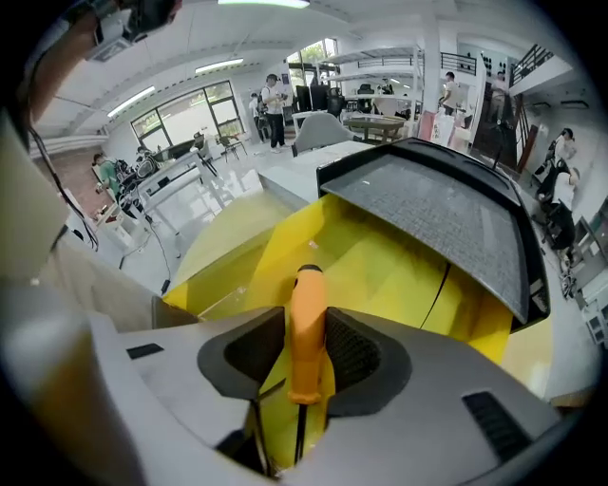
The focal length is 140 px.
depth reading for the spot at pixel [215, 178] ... 287 centimetres.
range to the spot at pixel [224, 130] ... 437 centimetres.
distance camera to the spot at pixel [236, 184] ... 236 centimetres.
